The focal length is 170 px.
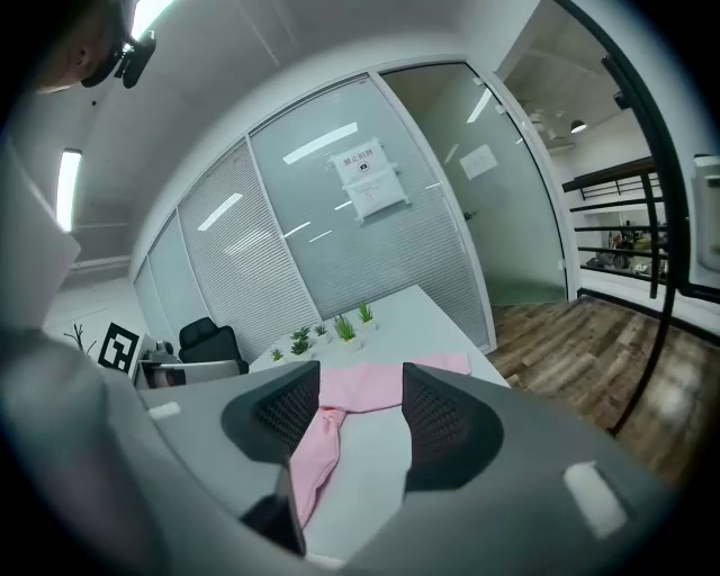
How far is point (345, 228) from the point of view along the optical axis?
1.05m

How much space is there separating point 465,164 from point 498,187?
38.1 cm

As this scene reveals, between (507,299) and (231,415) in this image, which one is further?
(507,299)

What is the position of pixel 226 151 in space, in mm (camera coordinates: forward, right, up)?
(1020, -1150, 1120)

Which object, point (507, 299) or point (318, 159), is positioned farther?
point (507, 299)

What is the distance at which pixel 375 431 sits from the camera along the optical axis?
0.23 meters

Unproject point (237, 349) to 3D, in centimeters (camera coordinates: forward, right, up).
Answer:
(122.7, -105.4, -58.9)

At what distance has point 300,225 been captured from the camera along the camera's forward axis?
3.559ft

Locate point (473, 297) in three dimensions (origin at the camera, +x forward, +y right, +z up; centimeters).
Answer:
(103.3, 76.8, -11.2)

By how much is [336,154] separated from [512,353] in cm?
186.2

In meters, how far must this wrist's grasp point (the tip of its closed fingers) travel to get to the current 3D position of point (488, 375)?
0.28

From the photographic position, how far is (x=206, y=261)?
1.23 m

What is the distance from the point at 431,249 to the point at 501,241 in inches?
32.70

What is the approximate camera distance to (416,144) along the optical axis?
899 millimetres

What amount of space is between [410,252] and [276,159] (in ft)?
3.85

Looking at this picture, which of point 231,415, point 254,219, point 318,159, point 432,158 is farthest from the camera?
point 254,219

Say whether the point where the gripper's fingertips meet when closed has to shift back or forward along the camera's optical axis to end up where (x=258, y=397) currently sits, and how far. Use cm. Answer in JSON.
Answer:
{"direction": "back", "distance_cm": 6.1}

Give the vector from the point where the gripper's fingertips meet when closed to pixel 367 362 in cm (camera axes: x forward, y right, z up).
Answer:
(34.3, 2.7, -17.6)

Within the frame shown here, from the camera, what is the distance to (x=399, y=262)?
105.1 centimetres

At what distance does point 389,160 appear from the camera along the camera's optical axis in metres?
0.94

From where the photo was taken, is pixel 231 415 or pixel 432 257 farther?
pixel 432 257

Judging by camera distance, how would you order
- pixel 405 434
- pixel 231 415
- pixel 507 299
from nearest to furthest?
pixel 231 415, pixel 405 434, pixel 507 299

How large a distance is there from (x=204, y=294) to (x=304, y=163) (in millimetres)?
1487

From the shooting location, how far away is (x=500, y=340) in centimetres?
112.5

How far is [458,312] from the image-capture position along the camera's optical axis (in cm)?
106.1

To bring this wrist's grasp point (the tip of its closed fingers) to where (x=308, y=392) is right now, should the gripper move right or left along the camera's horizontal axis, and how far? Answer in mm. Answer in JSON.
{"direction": "left", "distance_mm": 21}

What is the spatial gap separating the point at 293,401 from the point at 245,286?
144.9 cm
